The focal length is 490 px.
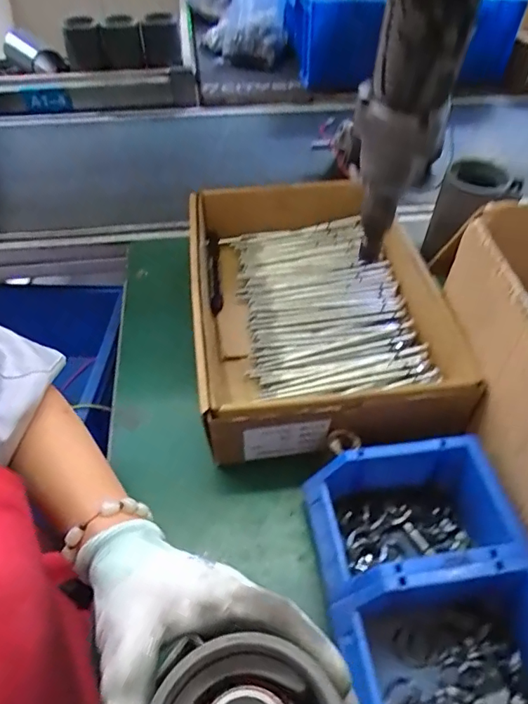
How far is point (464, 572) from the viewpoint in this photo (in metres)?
0.363

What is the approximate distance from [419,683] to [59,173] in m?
1.038

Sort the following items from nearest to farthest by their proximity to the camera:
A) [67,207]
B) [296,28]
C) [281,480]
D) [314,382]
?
1. [281,480]
2. [314,382]
3. [67,207]
4. [296,28]

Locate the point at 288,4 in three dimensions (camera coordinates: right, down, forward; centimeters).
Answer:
(5.7, -79.2, 112.5)

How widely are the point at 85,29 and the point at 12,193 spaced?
391mm

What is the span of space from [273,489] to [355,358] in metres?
0.174

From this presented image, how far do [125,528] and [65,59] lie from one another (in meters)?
1.160

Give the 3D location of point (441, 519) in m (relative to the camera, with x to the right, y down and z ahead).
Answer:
(0.165, 0.156, 0.459)

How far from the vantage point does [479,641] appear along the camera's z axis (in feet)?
1.273

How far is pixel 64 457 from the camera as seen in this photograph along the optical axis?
0.344m

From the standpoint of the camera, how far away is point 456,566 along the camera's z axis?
1.202 ft

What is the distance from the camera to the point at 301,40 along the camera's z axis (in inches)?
43.52

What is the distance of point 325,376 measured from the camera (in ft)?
1.774

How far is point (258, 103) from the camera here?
1151mm

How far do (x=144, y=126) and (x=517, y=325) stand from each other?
0.927 meters

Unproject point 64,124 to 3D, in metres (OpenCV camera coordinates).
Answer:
(-0.427, -0.489, 1.058)

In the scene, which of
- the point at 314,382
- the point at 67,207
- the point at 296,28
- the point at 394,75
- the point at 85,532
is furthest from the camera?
the point at 296,28

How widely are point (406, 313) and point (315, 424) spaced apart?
21.4 centimetres

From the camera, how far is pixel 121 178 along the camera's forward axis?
3.316 ft

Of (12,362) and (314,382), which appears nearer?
(12,362)

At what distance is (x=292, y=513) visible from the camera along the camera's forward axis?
46.9cm

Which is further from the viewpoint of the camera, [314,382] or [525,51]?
[525,51]

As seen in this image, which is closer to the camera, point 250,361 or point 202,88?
point 250,361
